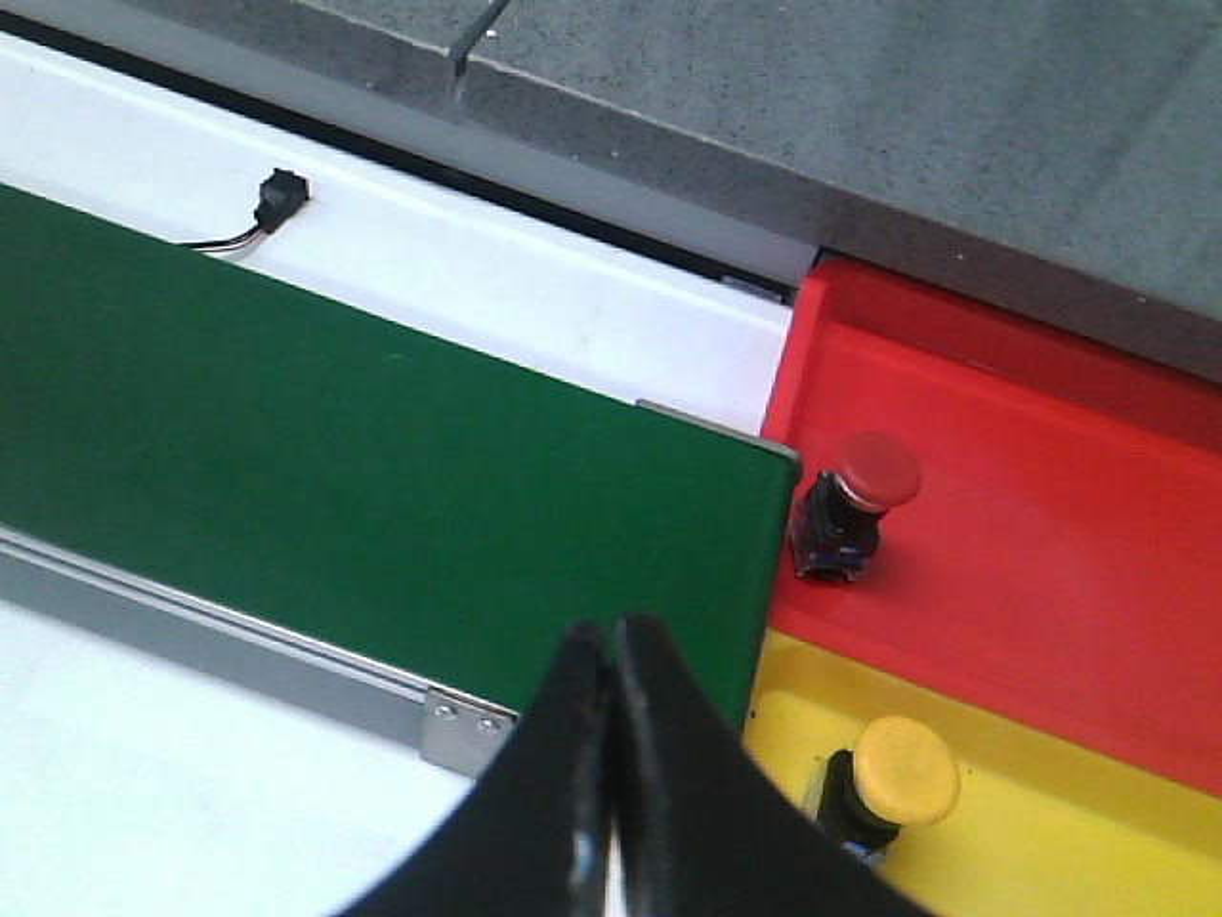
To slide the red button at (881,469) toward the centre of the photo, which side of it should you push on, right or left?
right
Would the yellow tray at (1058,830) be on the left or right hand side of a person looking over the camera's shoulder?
right
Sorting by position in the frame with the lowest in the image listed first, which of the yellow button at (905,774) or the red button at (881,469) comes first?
the yellow button
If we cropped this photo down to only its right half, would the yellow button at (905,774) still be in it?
yes
